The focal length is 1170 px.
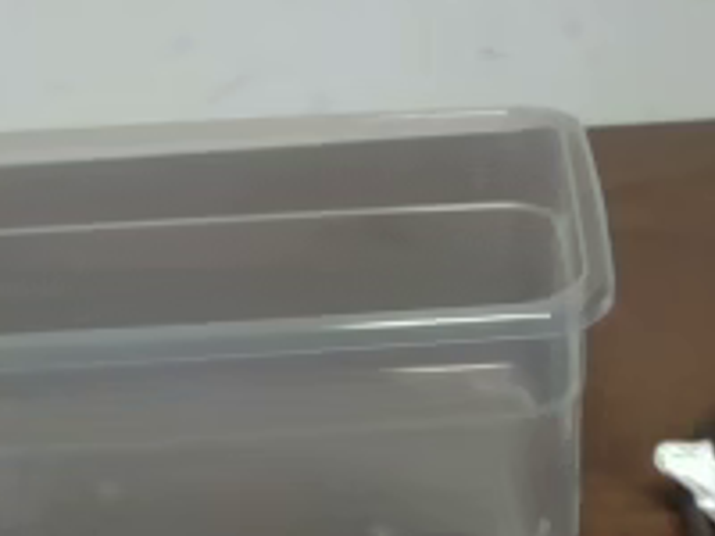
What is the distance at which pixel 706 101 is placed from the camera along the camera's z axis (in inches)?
23.79

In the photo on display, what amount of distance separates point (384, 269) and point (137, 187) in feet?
0.288

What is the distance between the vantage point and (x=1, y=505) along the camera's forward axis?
32.6 cm

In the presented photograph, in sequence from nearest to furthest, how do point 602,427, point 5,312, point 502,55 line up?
point 602,427 → point 5,312 → point 502,55

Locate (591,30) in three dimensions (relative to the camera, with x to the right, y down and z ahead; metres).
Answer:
(0.121, -0.122, 0.592)

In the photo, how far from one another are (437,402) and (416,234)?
0.123 meters

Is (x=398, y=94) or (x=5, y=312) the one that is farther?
(x=398, y=94)

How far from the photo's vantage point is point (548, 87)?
609mm

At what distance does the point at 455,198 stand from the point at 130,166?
11.0cm

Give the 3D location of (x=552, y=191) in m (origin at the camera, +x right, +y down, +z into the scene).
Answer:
(0.064, -0.025, 0.377)

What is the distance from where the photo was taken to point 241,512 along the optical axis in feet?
1.054

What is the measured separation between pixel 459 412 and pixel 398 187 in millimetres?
124

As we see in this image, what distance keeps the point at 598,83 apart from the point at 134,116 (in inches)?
9.56

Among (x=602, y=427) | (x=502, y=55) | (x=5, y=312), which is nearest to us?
(x=602, y=427)

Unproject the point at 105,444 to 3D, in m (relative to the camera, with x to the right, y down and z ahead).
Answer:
(-0.063, 0.046, 0.311)

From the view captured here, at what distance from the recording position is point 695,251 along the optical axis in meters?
0.486

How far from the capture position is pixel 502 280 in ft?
1.339

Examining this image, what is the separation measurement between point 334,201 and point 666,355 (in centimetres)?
13.4

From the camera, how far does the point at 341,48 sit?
610mm

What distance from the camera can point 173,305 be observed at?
43.7cm

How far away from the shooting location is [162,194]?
41.7 centimetres
